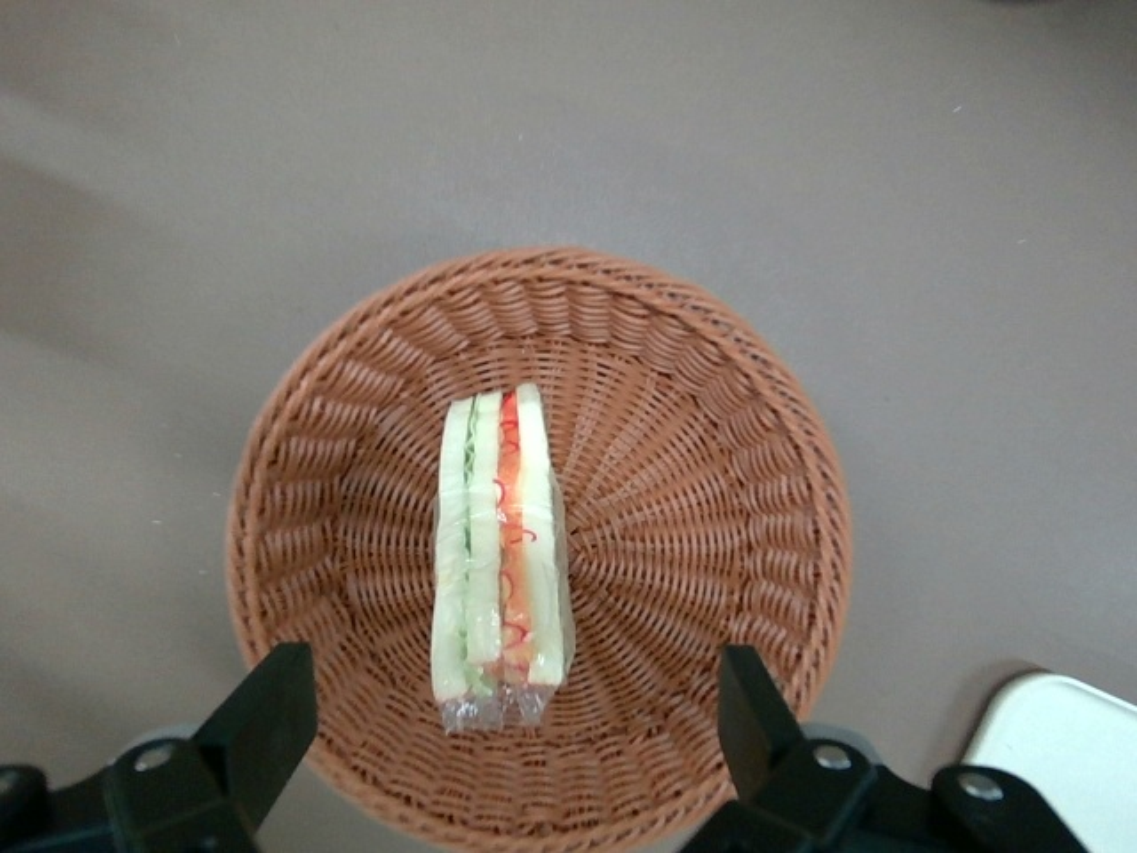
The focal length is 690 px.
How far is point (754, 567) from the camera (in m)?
0.364
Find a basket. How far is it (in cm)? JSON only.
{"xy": [693, 452], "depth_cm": 35.9}
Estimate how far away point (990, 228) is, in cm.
36.9
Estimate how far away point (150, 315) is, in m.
0.364
